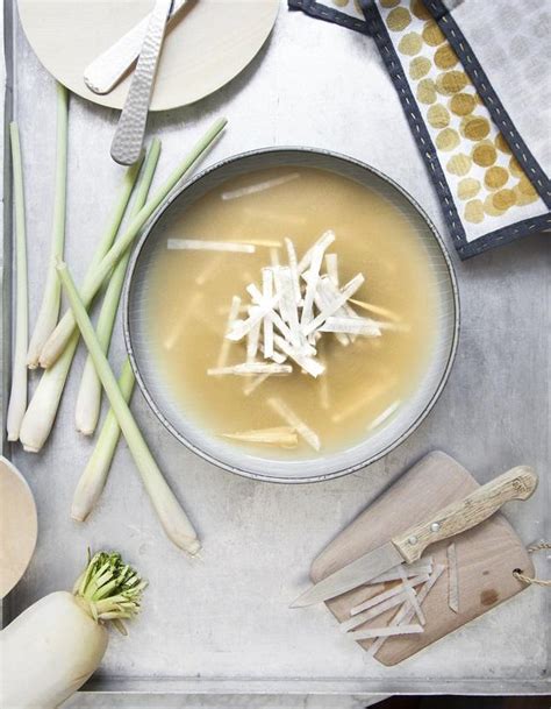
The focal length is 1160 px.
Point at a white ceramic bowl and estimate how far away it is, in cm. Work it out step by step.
Location: (227, 451)
Opposite edges: (124, 292), (452, 355)
Size in pixels = sqrt((452 - 124)**2 + (355 - 292)**2) = 334 px
Real size ~ 25.3 cm
Depth = focal length * real size / size in pixels = 1160 * 25.3 / 334 = 87.9 cm
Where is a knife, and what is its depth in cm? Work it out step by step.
Location: (427, 533)
Opposite edges: (292, 605), (536, 475)
Size in pixels = sqrt((536 - 292)**2 + (605 - 475)**2) = 276 px
Real size ~ 21.5 cm
Depth = focal length * real size / size in pixels = 1160 * 21.5 / 276 = 90.4 cm
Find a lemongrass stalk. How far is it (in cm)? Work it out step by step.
Location: (21, 298)
Opposite edges: (14, 440), (16, 123)
Size in pixels = sqrt((16 - 14)**2 + (440 - 123)**2) = 317 px
Real size ~ 25.2 cm
Depth = focal length * real size / size in pixels = 1160 * 25.2 / 317 = 92.2 cm
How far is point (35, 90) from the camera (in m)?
0.93
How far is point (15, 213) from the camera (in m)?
0.93
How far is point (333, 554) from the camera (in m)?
0.92
